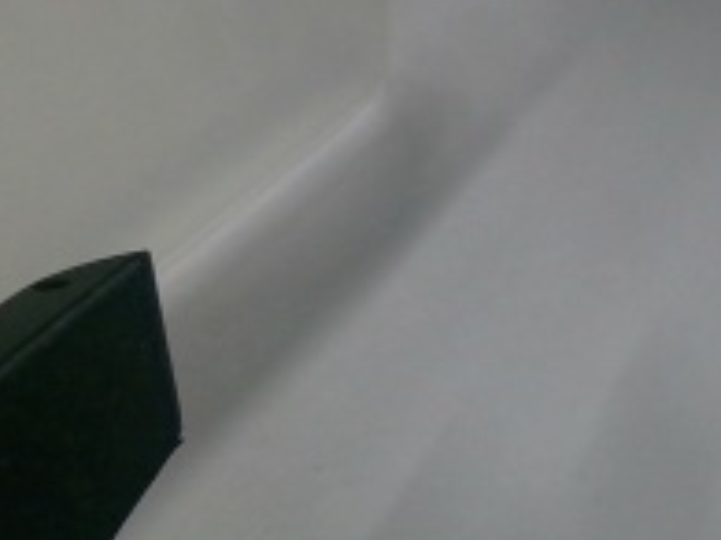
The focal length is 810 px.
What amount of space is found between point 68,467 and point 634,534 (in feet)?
0.324

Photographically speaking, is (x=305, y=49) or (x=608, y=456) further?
(x=305, y=49)

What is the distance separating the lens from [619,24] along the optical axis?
225 millimetres

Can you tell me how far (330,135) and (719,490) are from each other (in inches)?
4.91

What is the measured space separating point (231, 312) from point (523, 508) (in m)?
0.075

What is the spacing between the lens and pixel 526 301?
16.9cm

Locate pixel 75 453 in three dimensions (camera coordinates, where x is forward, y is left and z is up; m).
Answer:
(0.077, 0.025, -0.017)

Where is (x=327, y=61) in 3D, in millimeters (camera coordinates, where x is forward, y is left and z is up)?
(192, 7, 48)

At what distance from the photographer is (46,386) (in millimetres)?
74

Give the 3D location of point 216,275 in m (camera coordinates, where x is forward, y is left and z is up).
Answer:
(0.185, 0.031, -0.001)

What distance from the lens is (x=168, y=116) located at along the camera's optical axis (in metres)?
0.165

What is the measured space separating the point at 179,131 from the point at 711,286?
0.115 m

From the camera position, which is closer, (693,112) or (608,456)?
(608,456)

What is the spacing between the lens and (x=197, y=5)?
155 mm

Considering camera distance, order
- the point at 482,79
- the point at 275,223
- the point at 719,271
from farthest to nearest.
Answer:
the point at 482,79
the point at 275,223
the point at 719,271

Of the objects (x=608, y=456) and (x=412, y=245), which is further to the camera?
(x=412, y=245)

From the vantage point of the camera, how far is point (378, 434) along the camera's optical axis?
155 mm

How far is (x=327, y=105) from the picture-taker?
20.0 centimetres

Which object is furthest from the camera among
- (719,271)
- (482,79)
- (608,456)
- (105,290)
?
(482,79)

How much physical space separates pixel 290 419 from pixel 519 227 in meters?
0.067

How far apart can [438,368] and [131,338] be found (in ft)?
0.285

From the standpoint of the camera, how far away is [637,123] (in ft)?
0.654

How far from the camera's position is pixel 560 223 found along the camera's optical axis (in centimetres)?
18.2
